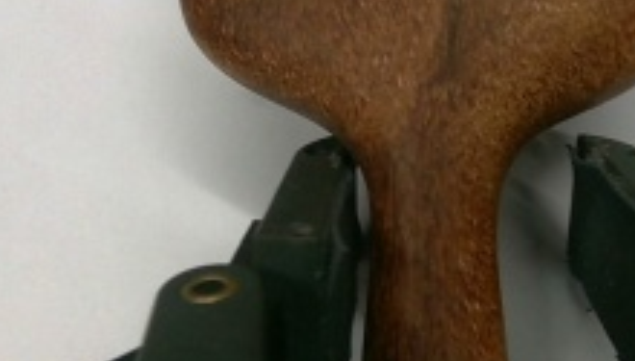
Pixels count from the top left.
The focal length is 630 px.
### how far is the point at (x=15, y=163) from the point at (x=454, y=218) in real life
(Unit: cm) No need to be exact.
around 9 centimeters

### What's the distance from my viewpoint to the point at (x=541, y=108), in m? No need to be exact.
around 0.07 meters

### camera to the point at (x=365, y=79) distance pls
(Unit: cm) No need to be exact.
around 8 centimeters

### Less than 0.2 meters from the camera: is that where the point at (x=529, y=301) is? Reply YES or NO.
YES

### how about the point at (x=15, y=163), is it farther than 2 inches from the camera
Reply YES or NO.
YES

